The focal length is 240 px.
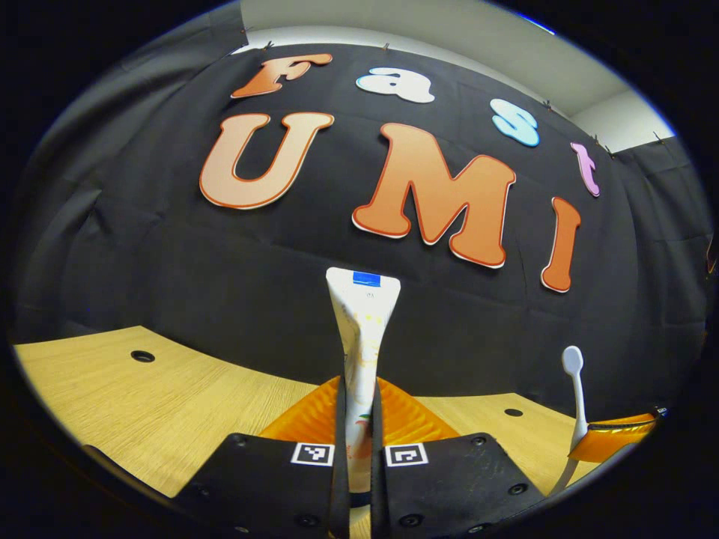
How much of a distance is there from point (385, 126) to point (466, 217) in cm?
35.0

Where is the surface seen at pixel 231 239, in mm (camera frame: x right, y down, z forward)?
(-302, -83, 504)

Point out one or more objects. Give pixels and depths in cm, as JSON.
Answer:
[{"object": "tube", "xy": [361, 329], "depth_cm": 12.7}]

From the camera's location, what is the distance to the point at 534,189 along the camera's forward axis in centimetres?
57.0

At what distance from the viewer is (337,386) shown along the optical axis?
0.12m

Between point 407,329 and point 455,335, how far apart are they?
12.9 centimetres

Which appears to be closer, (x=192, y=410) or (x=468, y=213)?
(x=192, y=410)

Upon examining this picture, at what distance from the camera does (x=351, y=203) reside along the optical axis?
0.53m

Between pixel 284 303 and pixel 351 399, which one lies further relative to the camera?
pixel 284 303

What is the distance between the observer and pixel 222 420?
283 millimetres

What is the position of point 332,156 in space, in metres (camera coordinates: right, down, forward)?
(-0.066, -0.322, 0.534)

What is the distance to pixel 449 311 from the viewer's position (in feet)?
1.79

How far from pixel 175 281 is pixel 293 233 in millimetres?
348

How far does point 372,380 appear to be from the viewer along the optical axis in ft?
0.36

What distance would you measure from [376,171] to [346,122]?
19.5cm

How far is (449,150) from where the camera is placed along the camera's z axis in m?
0.56

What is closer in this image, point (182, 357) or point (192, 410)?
point (192, 410)

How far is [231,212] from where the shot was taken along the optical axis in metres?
0.51
